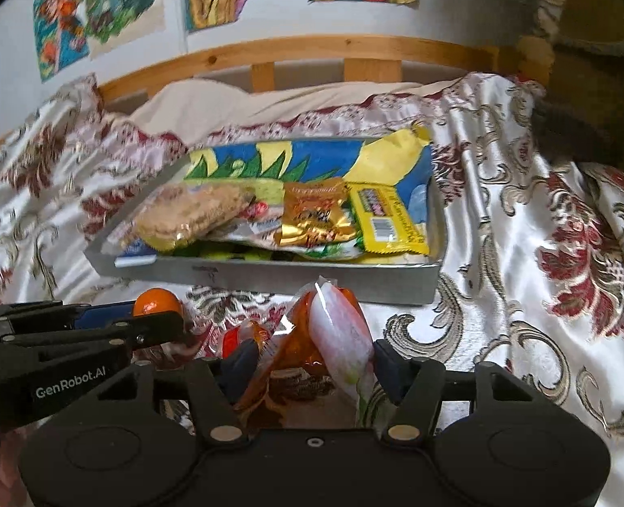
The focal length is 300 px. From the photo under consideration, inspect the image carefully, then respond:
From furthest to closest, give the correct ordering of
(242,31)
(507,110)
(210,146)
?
(242,31)
(210,146)
(507,110)

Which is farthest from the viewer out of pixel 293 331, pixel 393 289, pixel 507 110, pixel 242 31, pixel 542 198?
pixel 242 31

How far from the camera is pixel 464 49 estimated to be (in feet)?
1.541

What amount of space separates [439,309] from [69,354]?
0.219 meters

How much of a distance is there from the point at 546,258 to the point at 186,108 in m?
0.623

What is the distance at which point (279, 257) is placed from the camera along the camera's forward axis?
22.8cm

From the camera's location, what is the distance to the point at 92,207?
330 mm

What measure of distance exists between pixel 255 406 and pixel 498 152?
37.6cm

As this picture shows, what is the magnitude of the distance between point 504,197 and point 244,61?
549mm

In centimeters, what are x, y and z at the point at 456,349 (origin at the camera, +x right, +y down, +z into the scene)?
(9.6, 6.2, 17.7)

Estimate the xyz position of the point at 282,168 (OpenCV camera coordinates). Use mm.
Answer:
(-40, -114, 392)

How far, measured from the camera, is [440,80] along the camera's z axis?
0.521m

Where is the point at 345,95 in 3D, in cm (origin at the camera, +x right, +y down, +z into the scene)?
(5.8, -28.7, 49.3)

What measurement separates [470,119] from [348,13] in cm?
38.2

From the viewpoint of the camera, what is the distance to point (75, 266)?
28.8 centimetres

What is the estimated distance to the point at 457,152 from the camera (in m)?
0.334

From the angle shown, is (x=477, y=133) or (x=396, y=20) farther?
(x=396, y=20)

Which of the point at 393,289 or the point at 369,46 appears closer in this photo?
the point at 393,289

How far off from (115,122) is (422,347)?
68.9 centimetres

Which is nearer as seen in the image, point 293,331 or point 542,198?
point 293,331

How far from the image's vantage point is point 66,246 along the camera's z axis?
0.291 metres

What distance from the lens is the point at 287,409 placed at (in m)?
0.166

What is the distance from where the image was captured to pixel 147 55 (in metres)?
0.551
